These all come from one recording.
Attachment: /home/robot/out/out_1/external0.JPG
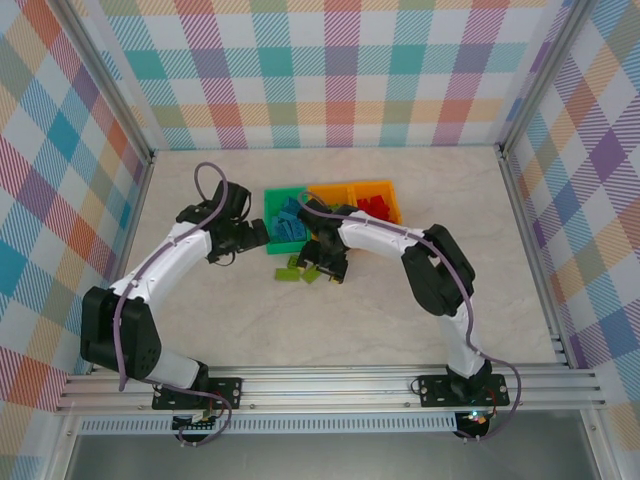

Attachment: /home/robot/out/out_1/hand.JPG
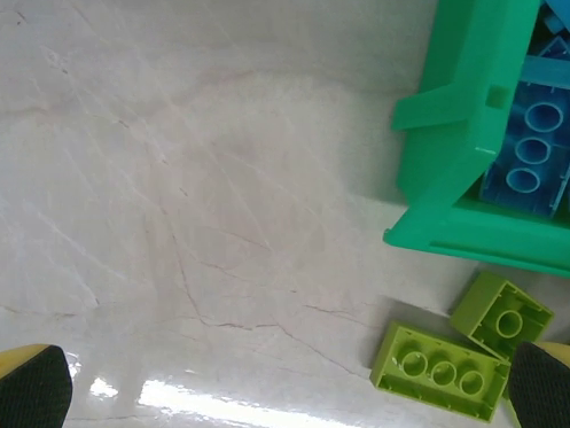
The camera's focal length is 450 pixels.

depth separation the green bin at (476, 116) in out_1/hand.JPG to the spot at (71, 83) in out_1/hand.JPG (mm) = 53
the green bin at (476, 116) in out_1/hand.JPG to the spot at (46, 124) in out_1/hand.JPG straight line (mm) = 170
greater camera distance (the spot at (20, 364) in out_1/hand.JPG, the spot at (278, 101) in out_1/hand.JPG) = spot at (278, 101) in out_1/hand.JPG
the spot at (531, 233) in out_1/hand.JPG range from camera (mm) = 179
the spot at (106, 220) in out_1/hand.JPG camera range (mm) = 198
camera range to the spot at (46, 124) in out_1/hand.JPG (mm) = 190
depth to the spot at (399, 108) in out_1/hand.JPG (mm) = 204
